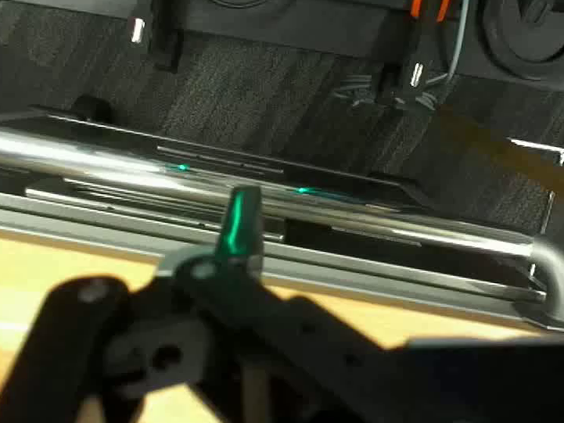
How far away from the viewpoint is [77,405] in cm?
8.3

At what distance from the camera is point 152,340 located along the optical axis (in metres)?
0.11

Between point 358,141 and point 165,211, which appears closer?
point 165,211

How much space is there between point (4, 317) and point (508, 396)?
0.38 meters

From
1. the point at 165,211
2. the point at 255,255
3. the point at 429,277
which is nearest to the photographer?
the point at 255,255

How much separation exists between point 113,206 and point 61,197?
0.115ft

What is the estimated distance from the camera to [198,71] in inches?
49.63

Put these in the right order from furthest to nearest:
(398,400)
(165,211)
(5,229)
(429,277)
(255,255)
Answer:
(165,211) > (429,277) > (5,229) > (255,255) > (398,400)

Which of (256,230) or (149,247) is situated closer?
(256,230)

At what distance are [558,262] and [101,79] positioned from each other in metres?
1.10

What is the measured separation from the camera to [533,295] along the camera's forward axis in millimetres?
411

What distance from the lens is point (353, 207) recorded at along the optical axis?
400mm

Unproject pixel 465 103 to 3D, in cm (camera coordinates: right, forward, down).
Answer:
(41.9, 126.9, -24.6)

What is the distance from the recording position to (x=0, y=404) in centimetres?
8.4

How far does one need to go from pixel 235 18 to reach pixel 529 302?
39.9 centimetres

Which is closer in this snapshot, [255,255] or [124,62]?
[255,255]

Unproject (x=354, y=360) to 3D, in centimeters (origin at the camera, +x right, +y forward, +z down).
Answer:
(1.0, 8.2, 2.1)

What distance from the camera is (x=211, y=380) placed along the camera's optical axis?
0.382 feet

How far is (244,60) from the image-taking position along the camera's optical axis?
1251mm

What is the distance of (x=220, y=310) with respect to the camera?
3.99 inches

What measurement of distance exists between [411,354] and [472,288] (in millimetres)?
352

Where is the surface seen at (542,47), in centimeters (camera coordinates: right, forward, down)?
(27.1, 57.2, -17.1)

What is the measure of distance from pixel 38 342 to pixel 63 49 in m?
1.29
